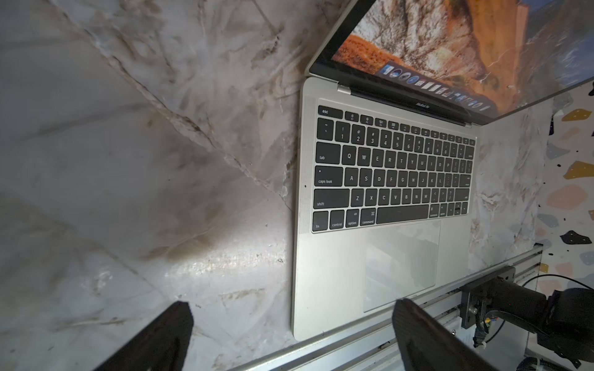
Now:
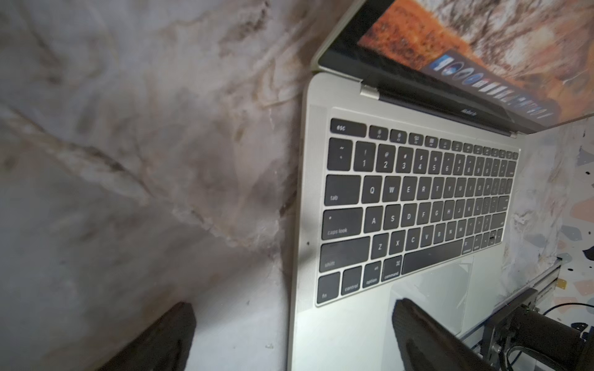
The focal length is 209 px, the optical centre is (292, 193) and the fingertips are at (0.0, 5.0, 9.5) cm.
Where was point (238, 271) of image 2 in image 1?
[260, 201]
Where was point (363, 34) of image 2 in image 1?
[333, 54]
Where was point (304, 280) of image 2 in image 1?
[303, 212]
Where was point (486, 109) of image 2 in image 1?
[435, 102]
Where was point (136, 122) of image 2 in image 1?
[208, 104]
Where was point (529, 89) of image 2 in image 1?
[458, 87]
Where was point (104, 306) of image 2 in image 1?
[186, 210]
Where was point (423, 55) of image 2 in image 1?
[373, 65]
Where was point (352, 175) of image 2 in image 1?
[334, 144]
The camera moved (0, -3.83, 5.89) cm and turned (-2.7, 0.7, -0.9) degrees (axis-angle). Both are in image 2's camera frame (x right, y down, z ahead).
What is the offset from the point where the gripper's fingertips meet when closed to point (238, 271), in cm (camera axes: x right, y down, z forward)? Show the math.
Same point in image 1: (260, 201)
Lens distortion: small
With the camera's turn undone = (260, 201) rotated by (2.7, -0.7, 0.9) degrees = (257, 191)
Parallax in y = 191 - 271 = -80 px
Pixels from centre = 191 - 193 = -2 px
Depth = (focal length · move down - pixels from centre · move ahead) / parallax = (209 · (-3.83) - (-2) · 5.89) / (-80) = (-800.47 - (-11.78)) / (-80) = -788.69 / (-80) = 9.9 cm
Right of the camera ≈ -2.6 cm
Down from the camera ≈ 3.4 cm
Offset = (right, down, depth) - fingertips = (-2.6, 3.4, 9.9) - (0.0, 5.0, 9.5) = (-2.6, -1.6, 0.4) cm
Would closing now pinch that exact spot? maybe
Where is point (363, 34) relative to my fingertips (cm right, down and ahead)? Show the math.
Same point in image 1: (333, 54)
Lens distortion: small
With the camera's turn undone = (333, 54) rotated by (2.7, -0.7, 0.9) degrees = (334, 40)
Parallax in x = 334 - 363 = -29 px
Pixels from centre = 334 - 292 = 42 px
Depth = (focal length · move right - pixels from centre · move ahead) / parallax = (209 · 0 - 42 · 5.89) / (-29) = (0 - 247.38) / (-29) = -247.38 / (-29) = 8.5 cm
Right of the camera ≈ 2.9 cm
Down from the camera ≈ -6.1 cm
Offset = (right, down, depth) - fingertips = (2.9, -6.1, 8.5) - (0.0, 5.0, 9.5) = (2.9, -11.1, -1.0) cm
Would closing now pinch that exact spot? no
